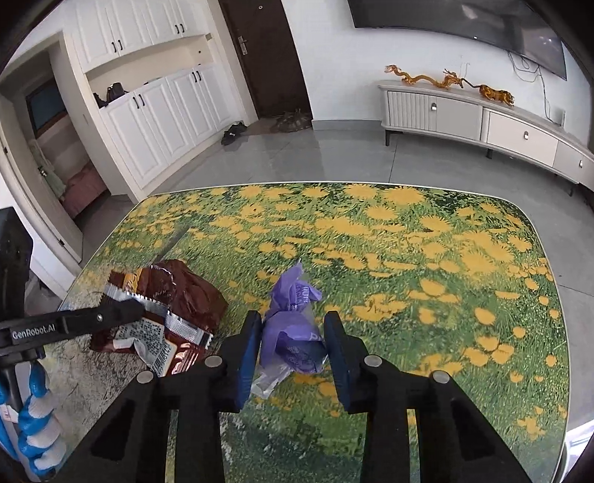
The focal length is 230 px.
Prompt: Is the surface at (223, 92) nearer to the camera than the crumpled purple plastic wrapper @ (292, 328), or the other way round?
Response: the crumpled purple plastic wrapper @ (292, 328)

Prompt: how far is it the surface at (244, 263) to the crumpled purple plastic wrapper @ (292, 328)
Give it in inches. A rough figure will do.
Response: around 4 inches

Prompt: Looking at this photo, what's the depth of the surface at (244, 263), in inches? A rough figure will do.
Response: around 7 inches

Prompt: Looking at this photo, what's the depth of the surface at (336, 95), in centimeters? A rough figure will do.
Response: around 146 centimeters

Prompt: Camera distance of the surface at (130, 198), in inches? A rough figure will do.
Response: around 65 inches

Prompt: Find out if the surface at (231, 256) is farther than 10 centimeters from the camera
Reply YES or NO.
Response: YES

